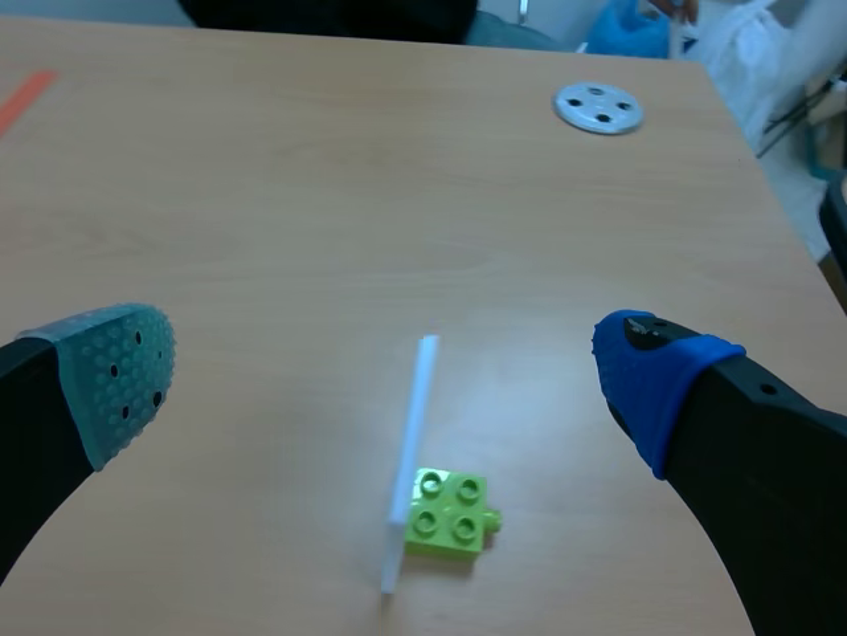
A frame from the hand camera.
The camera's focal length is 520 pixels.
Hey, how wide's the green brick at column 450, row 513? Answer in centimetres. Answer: 4.1 cm
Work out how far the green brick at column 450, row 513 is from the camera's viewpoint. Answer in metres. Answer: 0.228 m
